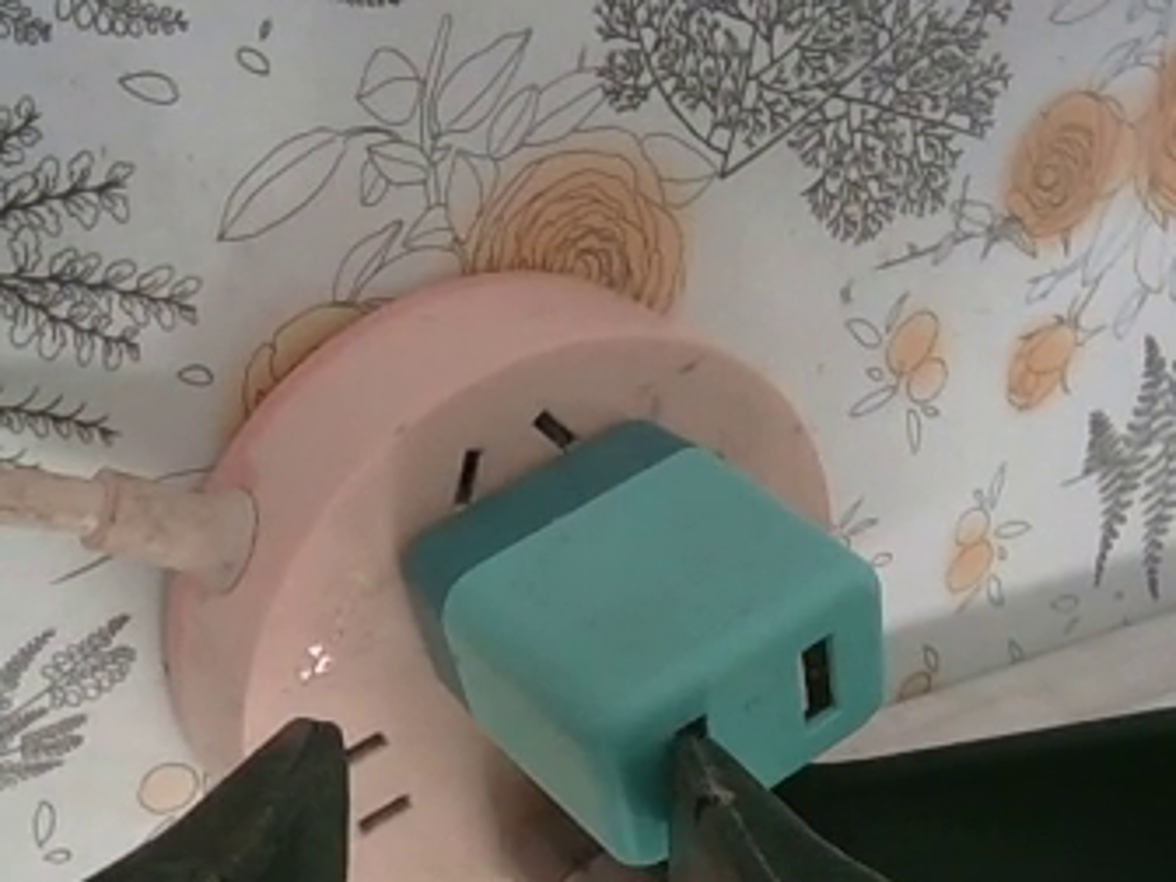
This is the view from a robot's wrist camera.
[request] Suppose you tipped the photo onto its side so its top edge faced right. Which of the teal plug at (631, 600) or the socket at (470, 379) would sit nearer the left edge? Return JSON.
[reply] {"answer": "the teal plug"}
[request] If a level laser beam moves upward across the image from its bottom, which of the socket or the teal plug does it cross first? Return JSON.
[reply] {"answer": "the teal plug"}
